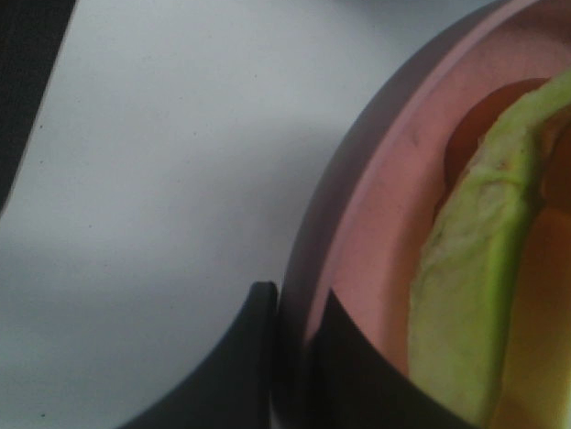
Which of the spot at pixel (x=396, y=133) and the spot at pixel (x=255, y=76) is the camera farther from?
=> the spot at pixel (x=255, y=76)
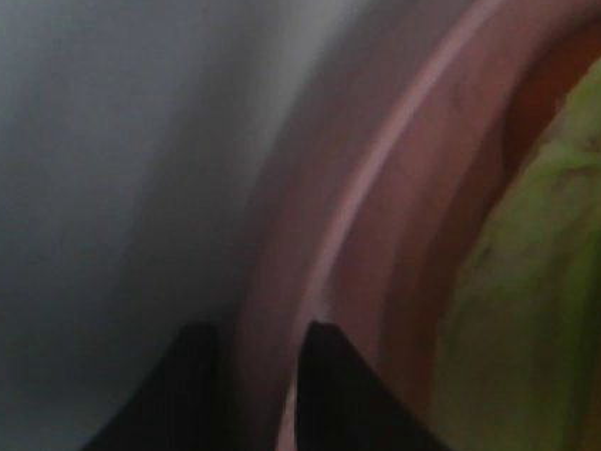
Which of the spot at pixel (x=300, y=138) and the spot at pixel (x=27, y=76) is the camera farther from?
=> the spot at pixel (x=300, y=138)
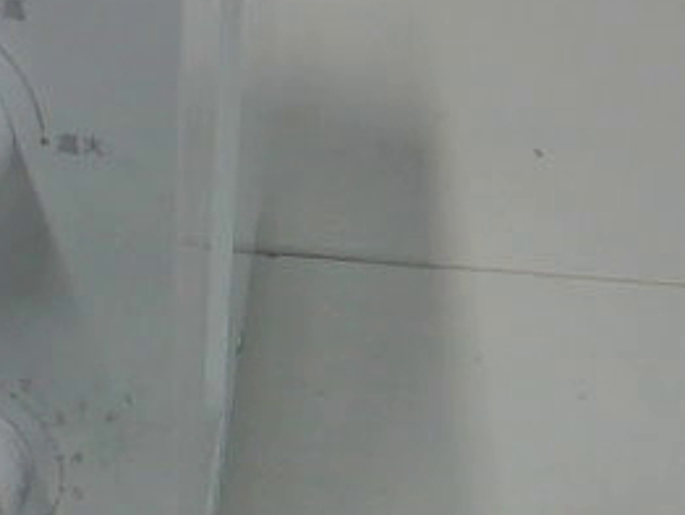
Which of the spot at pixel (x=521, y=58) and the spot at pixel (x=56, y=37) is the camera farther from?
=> the spot at pixel (x=521, y=58)
